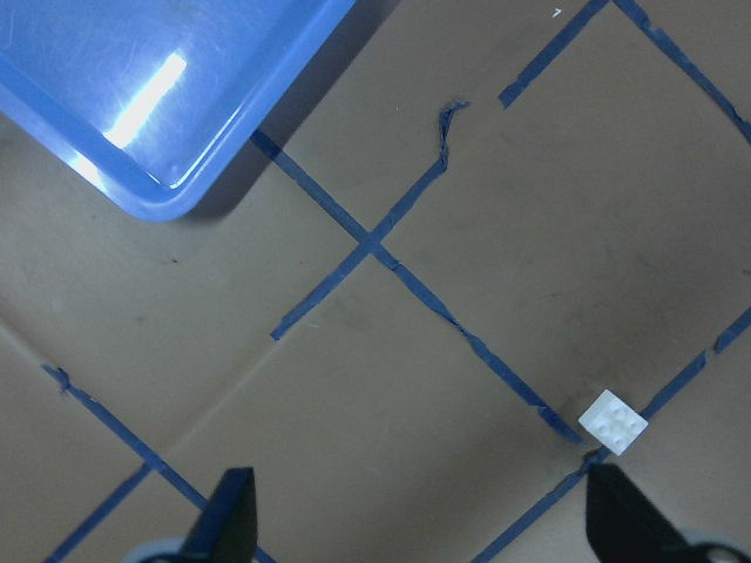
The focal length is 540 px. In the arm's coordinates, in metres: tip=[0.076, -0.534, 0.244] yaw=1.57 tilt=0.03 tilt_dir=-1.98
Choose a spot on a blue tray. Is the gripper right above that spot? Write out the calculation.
Blue tray: at (144, 93)
Going straight down, the gripper lands at: (404, 333)
Gap right in the picture ≈ -0.181 m
Gap up in the picture ≈ 0.176 m
Picture right, in the arm's axes = (cos(yaw), sin(yaw)) = (cos(1.57), sin(1.57)) = (0.001, 1.000)
Picture up, in the arm's axes = (-sin(yaw), cos(yaw)) = (-1.000, 0.001)
Move = gap right × picture right + gap up × picture up = -0.181 × (0.001, 1.000) + 0.176 × (-1.000, 0.001) = (-0.176, -0.181) m
Target = tip + move = (0.076, -0.534) + (-0.176, -0.181) = (-0.100, -0.715) m
Length of the move = √((-0.176)² + (-0.181)²) = 0.252 m
Lined up (within 0.02 m)? 0.252 ≥ 0.02, so no
